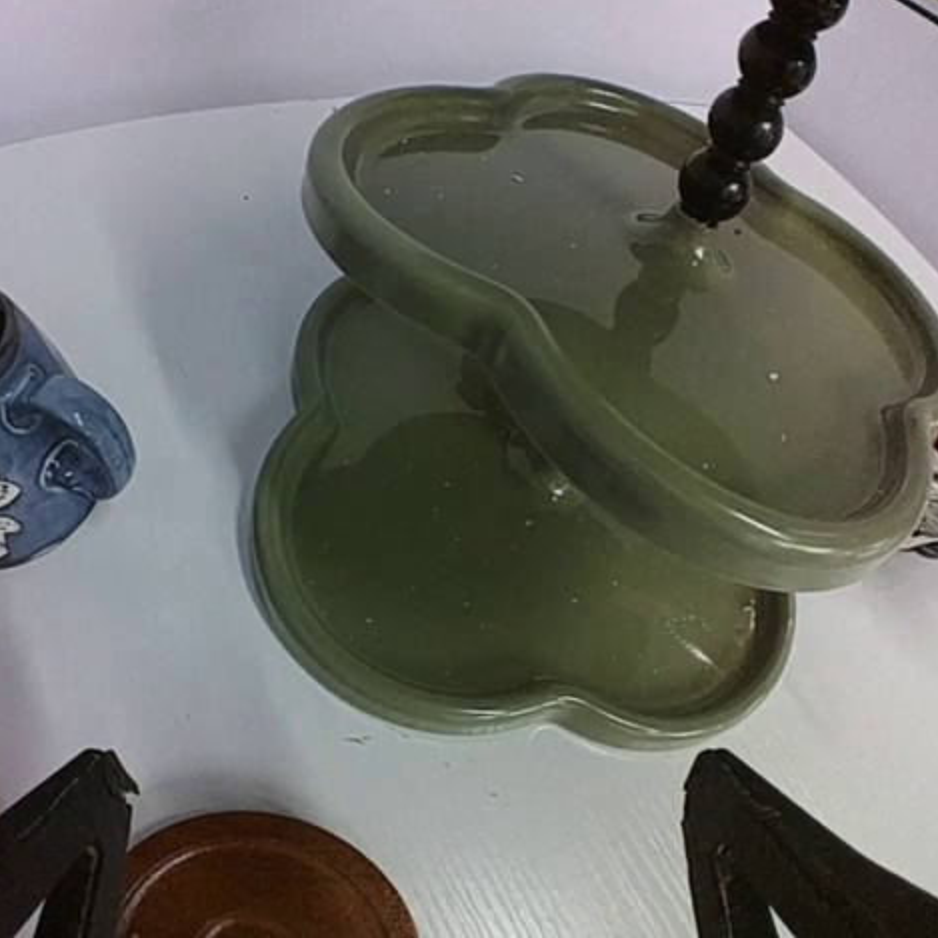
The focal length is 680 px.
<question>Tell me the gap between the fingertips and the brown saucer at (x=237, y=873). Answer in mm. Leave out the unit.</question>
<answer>137</answer>
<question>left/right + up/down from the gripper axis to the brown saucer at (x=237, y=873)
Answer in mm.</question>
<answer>left by 56; down by 116</answer>
